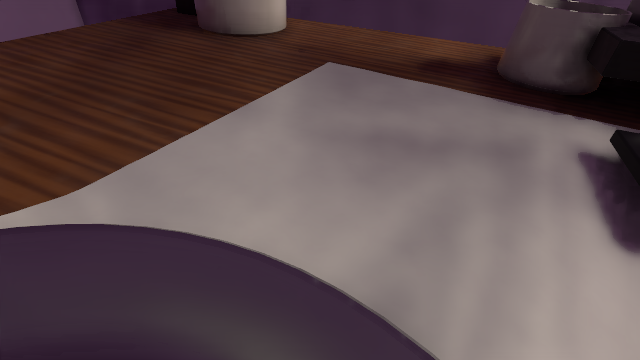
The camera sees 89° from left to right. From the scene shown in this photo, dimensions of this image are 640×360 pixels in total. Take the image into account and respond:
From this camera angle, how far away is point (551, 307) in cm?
15.3

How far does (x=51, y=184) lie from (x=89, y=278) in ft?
0.478

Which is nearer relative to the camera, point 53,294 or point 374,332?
point 374,332

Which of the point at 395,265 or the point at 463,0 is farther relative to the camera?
the point at 463,0

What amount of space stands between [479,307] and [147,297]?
0.455 ft

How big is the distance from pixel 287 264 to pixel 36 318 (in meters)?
0.091

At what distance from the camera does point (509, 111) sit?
356mm

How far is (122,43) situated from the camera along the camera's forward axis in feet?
1.602

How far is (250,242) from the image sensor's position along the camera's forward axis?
0.187 meters

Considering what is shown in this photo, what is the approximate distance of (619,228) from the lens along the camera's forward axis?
8.30 inches

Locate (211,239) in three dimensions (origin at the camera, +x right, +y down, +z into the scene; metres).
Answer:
(-0.037, 0.020, 0.113)

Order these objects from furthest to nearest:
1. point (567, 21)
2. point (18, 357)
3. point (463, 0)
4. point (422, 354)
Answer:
point (463, 0) → point (567, 21) → point (18, 357) → point (422, 354)

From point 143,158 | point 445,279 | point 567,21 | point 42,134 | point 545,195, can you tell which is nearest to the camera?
point 445,279

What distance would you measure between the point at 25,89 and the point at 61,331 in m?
0.342

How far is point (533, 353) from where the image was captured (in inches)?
5.28

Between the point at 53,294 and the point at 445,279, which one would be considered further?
the point at 445,279

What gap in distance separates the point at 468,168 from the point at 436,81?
20.9 centimetres

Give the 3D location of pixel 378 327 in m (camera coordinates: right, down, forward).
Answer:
(0.016, 0.041, 0.092)

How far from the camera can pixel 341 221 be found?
0.205 meters

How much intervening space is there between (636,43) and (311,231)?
36.1 cm

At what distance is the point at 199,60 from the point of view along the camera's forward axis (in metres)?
0.443

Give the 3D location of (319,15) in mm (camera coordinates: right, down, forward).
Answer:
(-2, -555, 1107)

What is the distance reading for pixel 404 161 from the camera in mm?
264
